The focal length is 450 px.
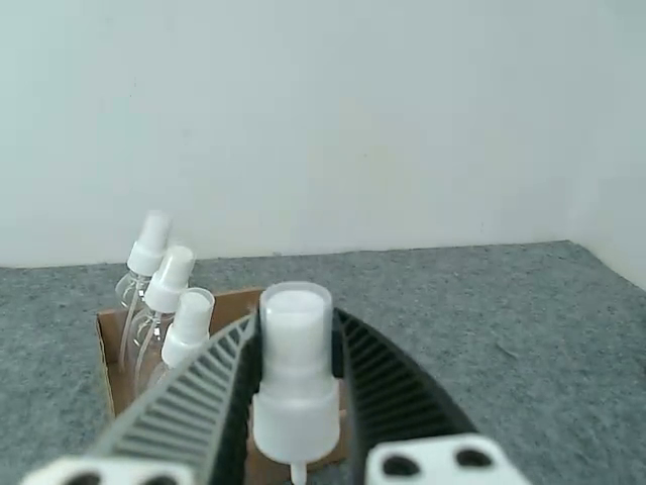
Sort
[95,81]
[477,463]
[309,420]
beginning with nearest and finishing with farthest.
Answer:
[477,463] < [309,420] < [95,81]

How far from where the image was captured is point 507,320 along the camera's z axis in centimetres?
57.8

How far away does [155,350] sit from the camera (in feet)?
1.025

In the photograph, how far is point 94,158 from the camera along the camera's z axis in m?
0.478

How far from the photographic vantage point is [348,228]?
64.4 centimetres

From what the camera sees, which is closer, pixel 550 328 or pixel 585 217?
pixel 550 328

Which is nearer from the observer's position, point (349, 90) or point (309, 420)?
point (309, 420)

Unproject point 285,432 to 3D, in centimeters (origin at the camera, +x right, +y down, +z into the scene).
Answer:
(-1.0, 5.4, 13.1)

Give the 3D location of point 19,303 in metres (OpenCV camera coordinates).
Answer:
(-0.293, 0.057, 0.444)

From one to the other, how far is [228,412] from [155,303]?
0.218 m

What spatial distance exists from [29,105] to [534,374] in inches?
22.80

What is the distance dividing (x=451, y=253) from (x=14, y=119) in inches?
23.19

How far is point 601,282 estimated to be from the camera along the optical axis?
724 mm

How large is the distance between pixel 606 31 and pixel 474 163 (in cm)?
25.0

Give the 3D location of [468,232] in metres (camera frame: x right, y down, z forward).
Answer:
(0.239, -0.019, 0.737)

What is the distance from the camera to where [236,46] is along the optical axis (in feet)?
1.556

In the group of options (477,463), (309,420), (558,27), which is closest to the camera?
(477,463)

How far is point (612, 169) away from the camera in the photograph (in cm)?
78.2

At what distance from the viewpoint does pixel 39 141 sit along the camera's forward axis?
0.452 metres

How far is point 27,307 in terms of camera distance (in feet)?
1.448

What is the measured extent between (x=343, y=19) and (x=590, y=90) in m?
0.420

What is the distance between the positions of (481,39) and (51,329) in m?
0.581
